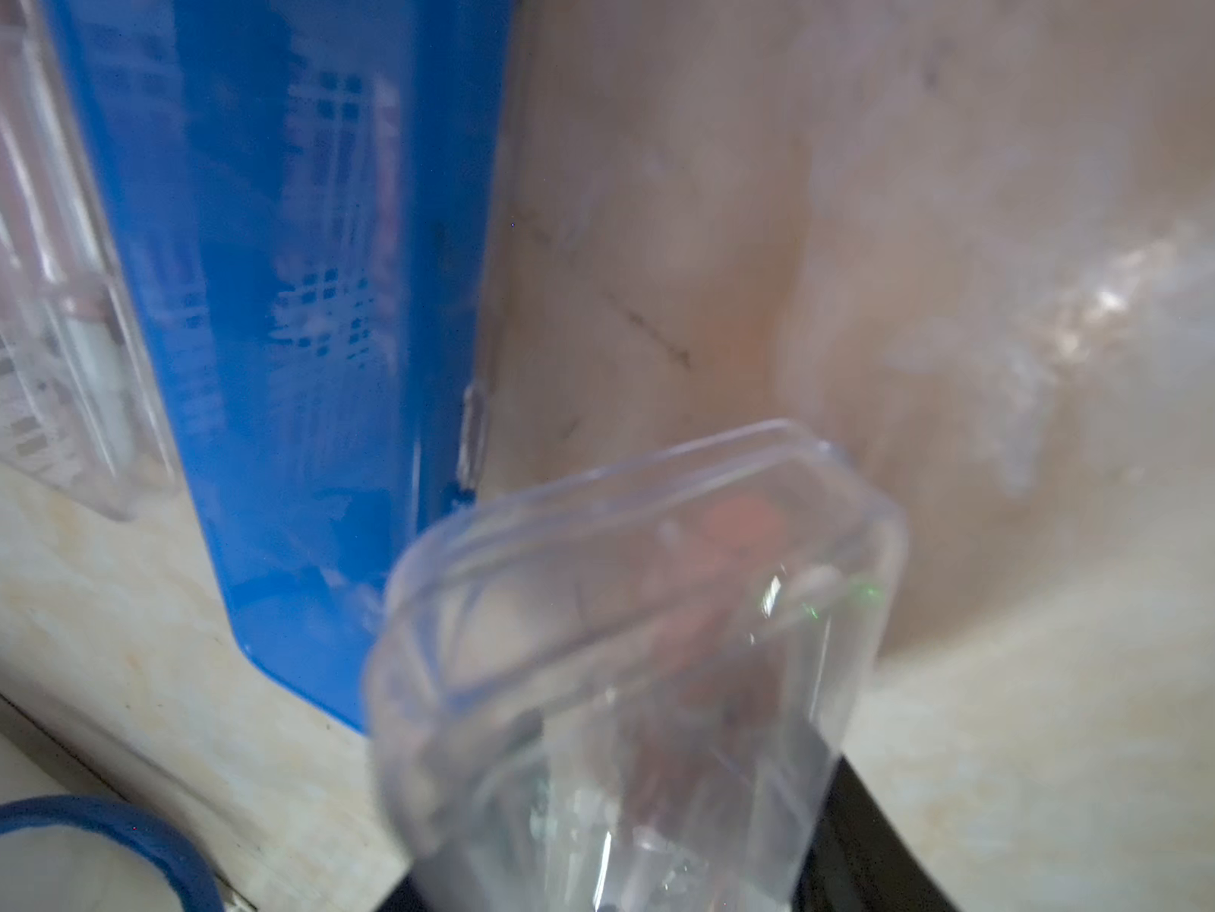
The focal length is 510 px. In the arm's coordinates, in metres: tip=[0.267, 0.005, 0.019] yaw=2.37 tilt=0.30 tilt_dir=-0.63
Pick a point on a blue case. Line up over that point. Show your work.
Blue case: at (289, 131)
Going straight down, the gripper lands at: (663, 676)
Gap right in the image ~ -0.041 m
Gap up in the image ~ 0.093 m
Image right, in the arm's axes = (cos(yaw), sin(yaw)) = (cos(2.37), sin(2.37)) = (-0.717, 0.697)
Image up, in the arm's axes = (-sin(yaw), cos(yaw)) = (-0.697, -0.717)
Move = gap right * image right + gap up * image up = -0.041 * (-0.717, 0.697) + 0.093 * (-0.697, -0.717) = (-0.035, -0.095) m
New position = tip + move = (0.267, 0.005) + (-0.035, -0.095) = (0.232, -0.090) m
Distance to move = sqrt((-0.035)**2 + (-0.095)**2) = 0.101 m
Lined up before moving (within 0.02 m)? 0.101 >= 0.02, so no
